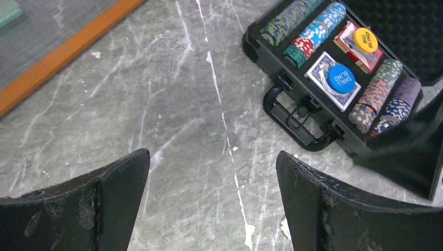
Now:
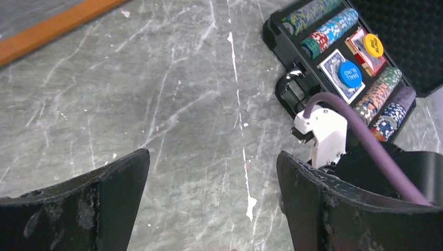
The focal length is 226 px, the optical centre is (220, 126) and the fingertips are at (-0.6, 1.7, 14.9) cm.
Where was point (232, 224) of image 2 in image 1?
out of view
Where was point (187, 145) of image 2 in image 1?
[175, 181]
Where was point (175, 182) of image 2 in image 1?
[166, 222]
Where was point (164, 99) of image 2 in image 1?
[145, 137]
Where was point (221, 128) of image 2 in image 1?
[209, 157]
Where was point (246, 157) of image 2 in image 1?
[239, 183]
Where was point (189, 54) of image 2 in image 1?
[166, 84]
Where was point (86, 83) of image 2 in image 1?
[64, 135]
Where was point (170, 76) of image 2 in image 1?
[149, 112]
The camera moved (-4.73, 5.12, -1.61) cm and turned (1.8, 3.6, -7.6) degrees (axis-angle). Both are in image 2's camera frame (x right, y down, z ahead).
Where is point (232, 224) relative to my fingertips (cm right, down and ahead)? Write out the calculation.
In image 1: out of view, so can't triangulate
Estimated depth: about 33.3 cm
Right of the camera = (x - centre x) * depth / focal length = (232 - 220) * 33.3 / 226 = 1.8 cm
Down from the camera = (y - centre y) * depth / focal length = (224 - 126) * 33.3 / 226 = 14.4 cm
From the fingertips = (right, down, depth) - fingertips = (1.8, 14.4, 33.3) - (-0.6, 1.7, 14.9) = (2.4, 12.7, 18.4) cm
Would closing now pinch that exact spot? no
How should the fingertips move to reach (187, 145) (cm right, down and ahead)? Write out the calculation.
In image 1: (175, 181)
Lens distortion: small
With the camera's turn undone = (175, 181) rotated by (-1.8, -3.6, 7.6) degrees = (152, 182)
Disparity in y = 182 - 145 = 37 px
Pixels from centre = 182 - 126 = 56 px
Depth = (focal length * move down - pixels from centre * move ahead) / disparity = (226 * 5.12 - 56 * (-1.61)) / 37 = (1157.12 - (-90.16)) / 37 = 1247.28 / 37 = 33.7 cm
Right of the camera = (x - centre x) * depth / focal length = (187 - 220) * 33.7 / 226 = -4.9 cm
Down from the camera = (y - centre y) * depth / focal length = (145 - 126) * 33.7 / 226 = 2.8 cm
From the fingertips = (right, down, depth) - fingertips = (-4.9, 2.8, 33.7) - (-0.6, 1.7, 14.9) = (-4.3, 1.1, 18.8) cm
Would closing now pinch that exact spot? no
